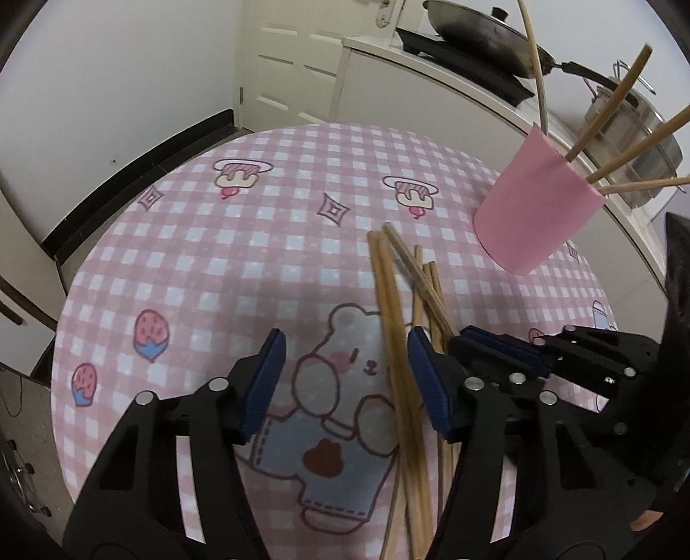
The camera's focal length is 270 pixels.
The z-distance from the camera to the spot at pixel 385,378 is 139 millimeters.
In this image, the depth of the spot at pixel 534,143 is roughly 143 millimeters.
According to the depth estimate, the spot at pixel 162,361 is 116 millimeters from the camera.
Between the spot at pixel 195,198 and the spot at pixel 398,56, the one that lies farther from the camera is the spot at pixel 398,56.
